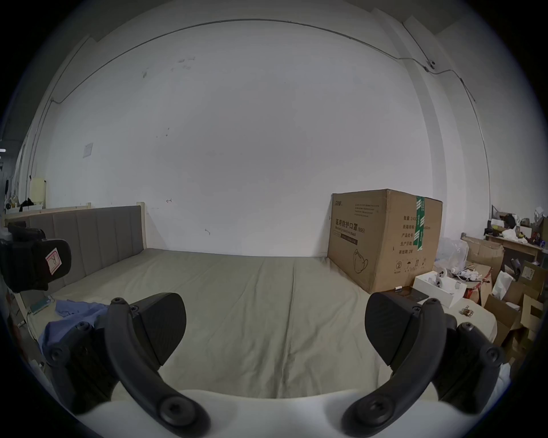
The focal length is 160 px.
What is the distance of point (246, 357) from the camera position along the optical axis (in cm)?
31.5

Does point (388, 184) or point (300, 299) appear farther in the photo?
point (388, 184)

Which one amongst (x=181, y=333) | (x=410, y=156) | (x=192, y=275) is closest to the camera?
(x=181, y=333)

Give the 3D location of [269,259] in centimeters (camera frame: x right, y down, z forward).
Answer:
(-3.4, 27.9, 109.9)

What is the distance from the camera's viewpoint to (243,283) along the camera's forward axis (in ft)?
2.42

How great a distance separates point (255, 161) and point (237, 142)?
200mm

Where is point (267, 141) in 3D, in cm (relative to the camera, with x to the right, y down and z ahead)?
(-4.8, -57.0, 109.9)

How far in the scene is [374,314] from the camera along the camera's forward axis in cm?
7.1

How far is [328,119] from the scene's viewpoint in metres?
1.11

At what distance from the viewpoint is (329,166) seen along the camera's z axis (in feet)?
3.79

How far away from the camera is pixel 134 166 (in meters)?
1.01

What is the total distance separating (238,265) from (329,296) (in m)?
0.56

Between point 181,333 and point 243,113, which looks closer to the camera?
point 181,333

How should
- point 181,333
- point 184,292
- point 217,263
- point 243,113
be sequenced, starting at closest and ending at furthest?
point 181,333 → point 184,292 → point 217,263 → point 243,113

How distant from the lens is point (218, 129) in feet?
3.46

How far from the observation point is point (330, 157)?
3.764 feet

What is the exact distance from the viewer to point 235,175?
110.7 centimetres

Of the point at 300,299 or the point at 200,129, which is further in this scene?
the point at 200,129

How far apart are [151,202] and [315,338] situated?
138.5 centimetres

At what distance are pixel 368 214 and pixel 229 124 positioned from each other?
43.94 inches

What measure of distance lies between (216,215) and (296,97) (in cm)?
113.2

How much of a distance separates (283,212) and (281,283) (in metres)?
0.55

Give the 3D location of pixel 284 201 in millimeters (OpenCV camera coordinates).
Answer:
(76, -127, 1159)
